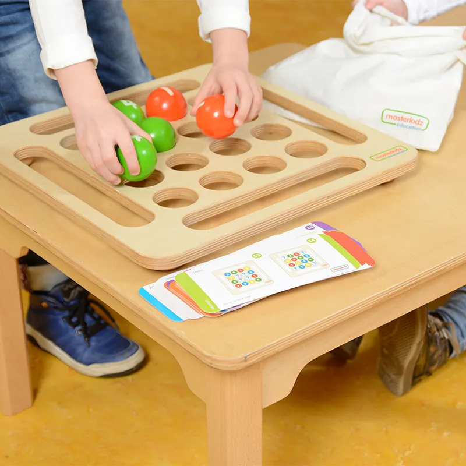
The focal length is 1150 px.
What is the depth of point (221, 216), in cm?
130.9
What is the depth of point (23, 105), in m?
1.594
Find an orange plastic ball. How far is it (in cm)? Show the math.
Position in the image: (215, 117)
Edge pixels: (207, 97), (223, 138)
Apparent span = √((223 − 207)² + (138 − 97)²) = 44 px
Actual span ≈ 5.2 cm
Distance = focal length × actual span / apparent span = 1150 × 5.2 / 44 = 135.9 cm
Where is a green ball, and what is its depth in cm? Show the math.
Position in the image: (142, 158)
Edge pixels: (132, 180), (147, 139)
Apparent span = √((147 − 132)² + (180 − 139)²) = 44 px
Actual span ≈ 4.9 cm
Distance = focal length × actual span / apparent span = 1150 × 4.9 / 44 = 128.1 cm
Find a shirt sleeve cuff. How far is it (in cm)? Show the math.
Position in the image: (67, 53)
Edge pixels: (42, 62), (93, 45)
Apparent span = √((93 − 42)² + (62 − 45)²) = 54 px
Actual span ≈ 6.2 cm
Distance = focal length × actual span / apparent span = 1150 × 6.2 / 54 = 132.0 cm
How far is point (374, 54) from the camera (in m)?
1.509
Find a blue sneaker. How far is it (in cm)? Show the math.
Position in the image: (80, 333)
Edge pixels: (31, 298), (135, 370)
Apparent span = √((135 − 31)² + (370 − 298)²) = 126 px
Actual span ≈ 18.3 cm
Distance = focal length × actual span / apparent span = 1150 × 18.3 / 126 = 167.0 cm
